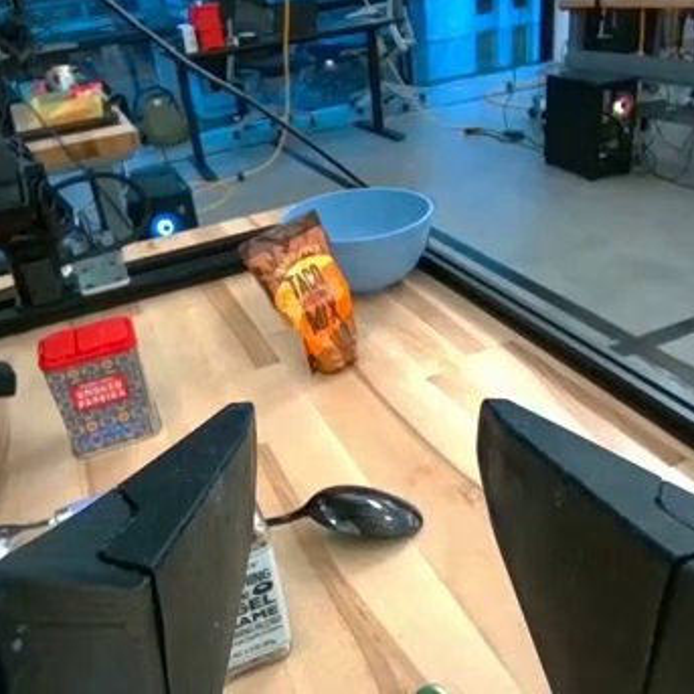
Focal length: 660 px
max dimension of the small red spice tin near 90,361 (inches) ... 3.4
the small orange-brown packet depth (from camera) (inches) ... 20.1
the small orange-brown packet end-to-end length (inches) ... 4.8
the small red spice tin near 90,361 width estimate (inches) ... 2.4
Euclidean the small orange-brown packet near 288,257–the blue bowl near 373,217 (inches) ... 8.6
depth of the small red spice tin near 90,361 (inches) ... 17.5
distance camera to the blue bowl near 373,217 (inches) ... 27.6
